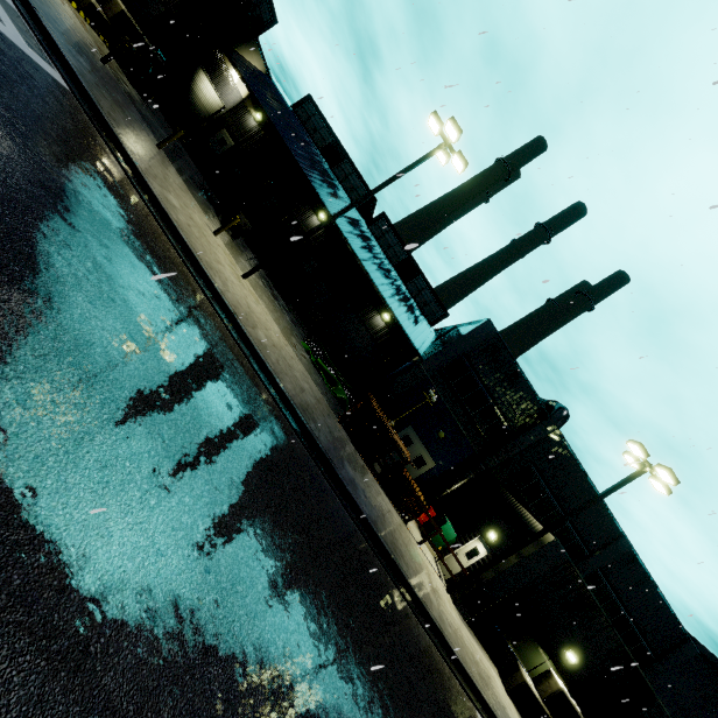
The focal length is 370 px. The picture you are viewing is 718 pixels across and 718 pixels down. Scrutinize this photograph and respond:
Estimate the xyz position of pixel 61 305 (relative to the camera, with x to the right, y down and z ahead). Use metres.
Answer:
(-3.67, -0.65, 4.59)

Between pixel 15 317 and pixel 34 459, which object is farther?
pixel 15 317

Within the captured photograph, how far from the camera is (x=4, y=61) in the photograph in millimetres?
7236

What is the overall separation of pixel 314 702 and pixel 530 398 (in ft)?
71.5

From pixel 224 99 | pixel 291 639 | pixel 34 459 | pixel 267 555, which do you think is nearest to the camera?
pixel 34 459

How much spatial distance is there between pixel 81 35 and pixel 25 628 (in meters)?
20.0

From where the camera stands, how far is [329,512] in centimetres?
902

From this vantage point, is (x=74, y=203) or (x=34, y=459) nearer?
(x=34, y=459)

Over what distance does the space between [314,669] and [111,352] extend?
498cm

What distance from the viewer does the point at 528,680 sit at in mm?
14576

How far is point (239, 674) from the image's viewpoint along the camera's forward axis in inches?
149

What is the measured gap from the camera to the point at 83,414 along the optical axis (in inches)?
154

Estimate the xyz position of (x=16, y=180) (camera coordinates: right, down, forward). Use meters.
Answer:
(-4.86, -2.54, 5.30)

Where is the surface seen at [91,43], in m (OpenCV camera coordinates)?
(-10.76, -12.67, 15.04)

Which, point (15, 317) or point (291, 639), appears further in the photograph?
point (291, 639)

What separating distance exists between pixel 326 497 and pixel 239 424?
3.52 meters

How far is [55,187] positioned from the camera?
6180 millimetres

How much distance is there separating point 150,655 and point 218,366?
564cm

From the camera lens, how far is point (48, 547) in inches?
112

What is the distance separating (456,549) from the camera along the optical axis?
18.5m

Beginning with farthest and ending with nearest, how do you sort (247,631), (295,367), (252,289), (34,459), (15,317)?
1. (252,289)
2. (295,367)
3. (247,631)
4. (15,317)
5. (34,459)

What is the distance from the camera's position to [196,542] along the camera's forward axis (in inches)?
170

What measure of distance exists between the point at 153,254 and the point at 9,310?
505cm
